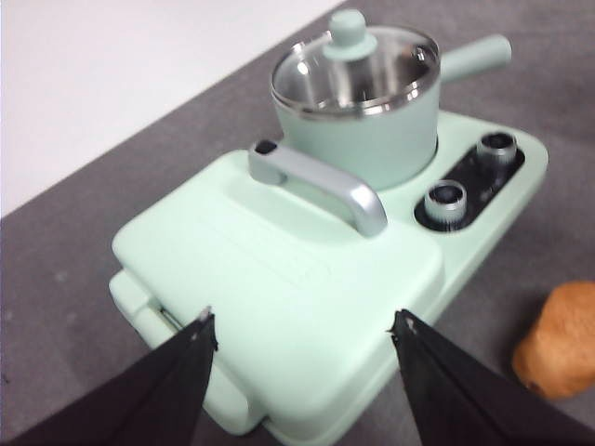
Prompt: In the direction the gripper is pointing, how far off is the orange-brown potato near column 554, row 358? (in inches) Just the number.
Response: 4.6

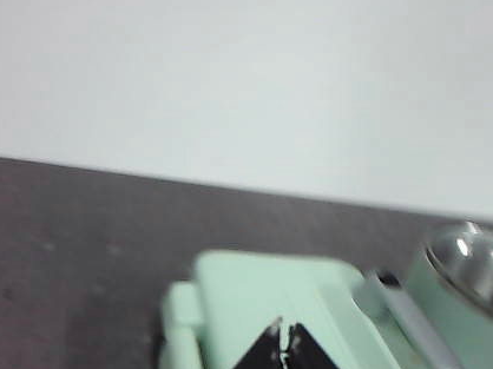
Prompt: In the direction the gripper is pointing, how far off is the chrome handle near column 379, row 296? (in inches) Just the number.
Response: 10.8

